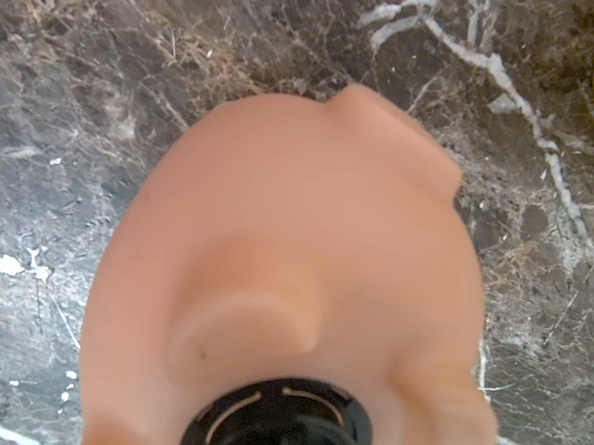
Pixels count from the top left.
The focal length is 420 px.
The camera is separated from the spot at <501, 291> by 22 centimetres.
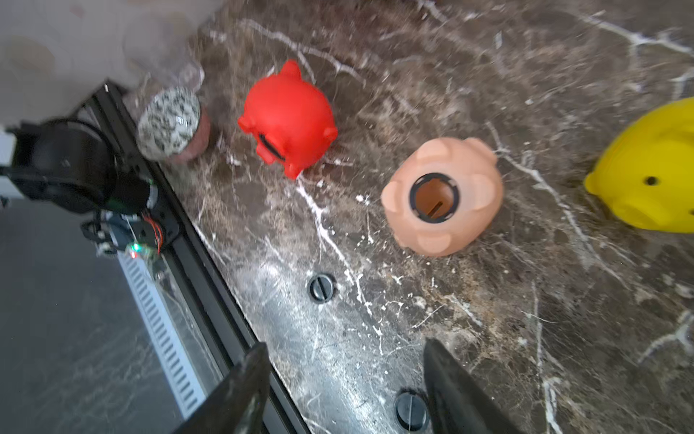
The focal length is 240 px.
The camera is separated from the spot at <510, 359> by 26 centimetres.
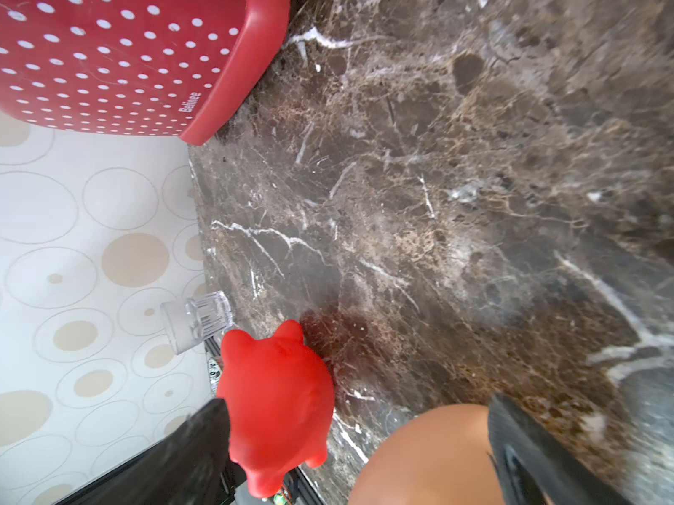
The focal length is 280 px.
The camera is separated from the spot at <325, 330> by 29 centimetres.
